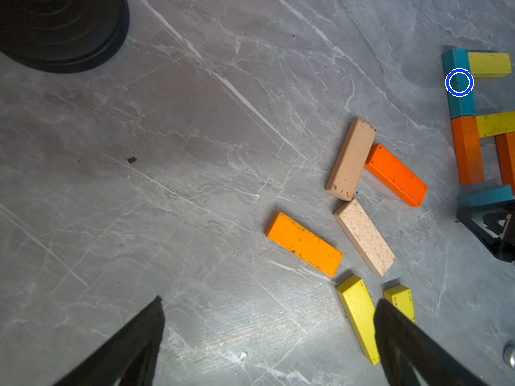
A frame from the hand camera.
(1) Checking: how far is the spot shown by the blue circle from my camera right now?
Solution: Depth: 30.1 centimetres.
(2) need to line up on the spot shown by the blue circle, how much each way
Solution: I'd say 26.3 centimetres right and 7.8 centimetres up.
